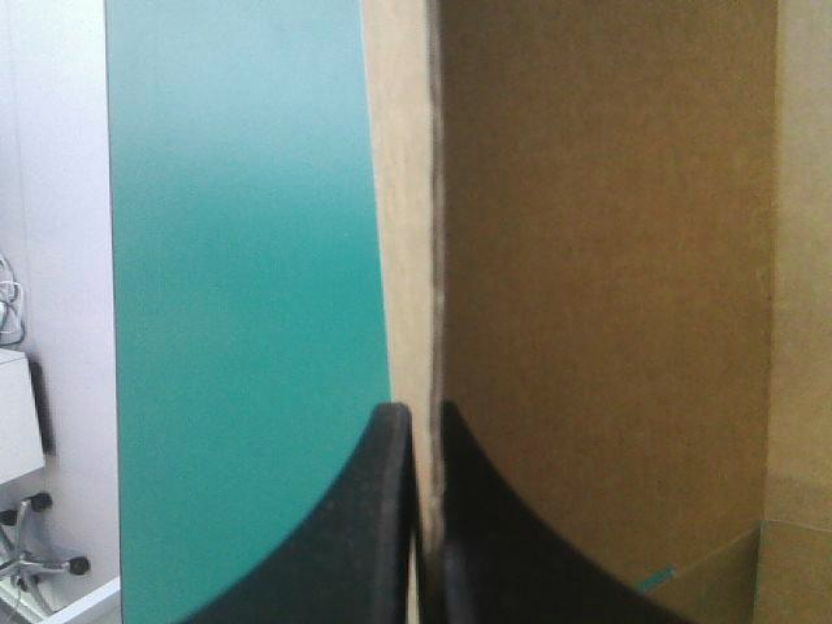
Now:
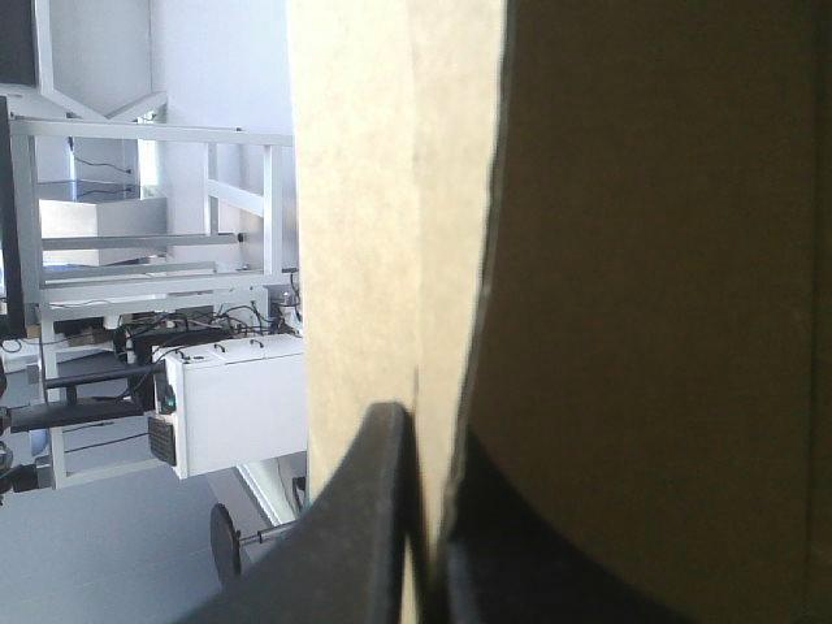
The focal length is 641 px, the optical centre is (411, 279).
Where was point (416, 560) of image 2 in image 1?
on the gripper
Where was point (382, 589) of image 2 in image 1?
on the gripper
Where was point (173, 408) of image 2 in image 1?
out of view
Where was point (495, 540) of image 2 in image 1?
on the gripper
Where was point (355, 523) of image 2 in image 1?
on the gripper
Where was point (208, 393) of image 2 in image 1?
out of view
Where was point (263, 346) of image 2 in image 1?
out of view
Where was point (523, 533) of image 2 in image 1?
on the gripper
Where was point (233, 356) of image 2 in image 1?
out of view
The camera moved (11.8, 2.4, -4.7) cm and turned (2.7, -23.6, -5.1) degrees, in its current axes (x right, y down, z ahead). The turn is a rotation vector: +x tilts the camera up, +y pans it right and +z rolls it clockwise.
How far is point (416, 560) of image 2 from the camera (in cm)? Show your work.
Same point in image 1: it moves with the camera, so can't triangulate
Depth ≈ 9.5 cm
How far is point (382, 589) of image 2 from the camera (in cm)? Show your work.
Same point in image 1: it moves with the camera, so can't triangulate
Depth ≈ 6.4 cm
